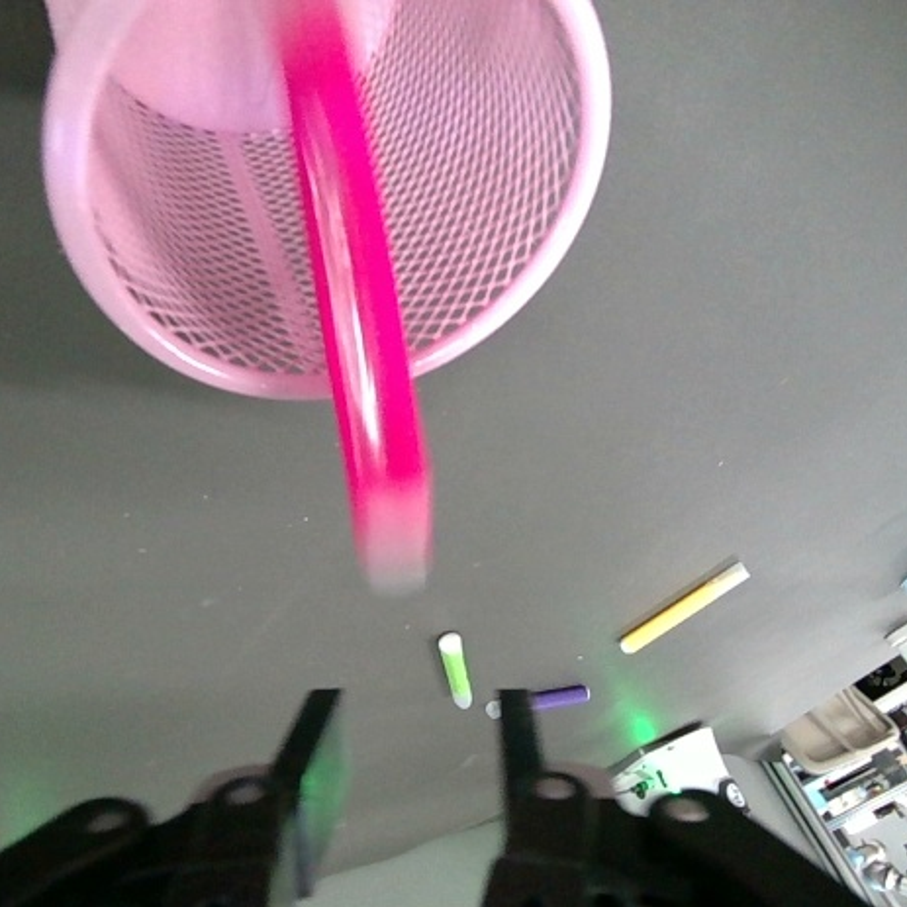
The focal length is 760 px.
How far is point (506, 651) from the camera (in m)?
0.582
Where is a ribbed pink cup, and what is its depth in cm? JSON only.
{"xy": [504, 257], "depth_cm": 14.9}
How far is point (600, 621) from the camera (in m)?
0.617
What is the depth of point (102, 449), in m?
0.264
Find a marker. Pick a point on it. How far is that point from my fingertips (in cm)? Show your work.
Where the fingertips would meet: at (422, 765), depth ≈ 16.4 cm
Marker: at (365, 334), depth ≈ 11.5 cm
Ahead = object depth − fingertip depth = 11.5 − 16.4 = -4.9 cm
Right of the fingertips ≈ -0.6 cm
Down from the fingertips ≈ -8.4 cm
Total distance = √(ahead² + right² + down²) = √((-4.9)² + (-0.6)² + (-8.4)²) = 9.7 cm
